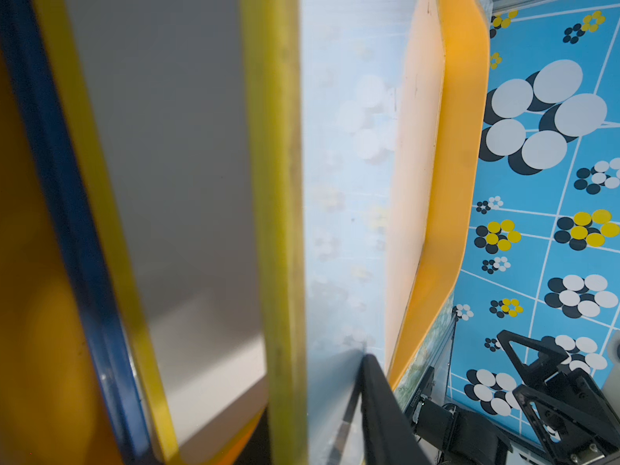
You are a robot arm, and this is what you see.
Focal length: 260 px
> How close are the fingertips to the blue strip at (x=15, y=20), distance-wise? Roughly is fine. Use a full sentence.
The gap between the jaw tips and the blue strip is about 12 cm.
